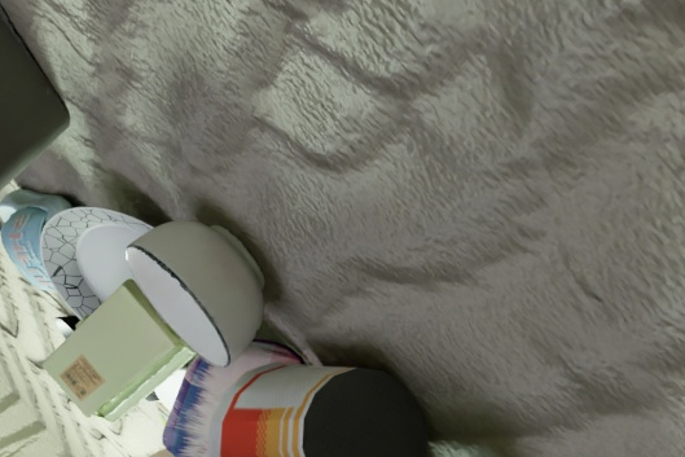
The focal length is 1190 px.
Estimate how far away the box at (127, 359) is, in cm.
101.2
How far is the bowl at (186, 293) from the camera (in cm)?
86.7
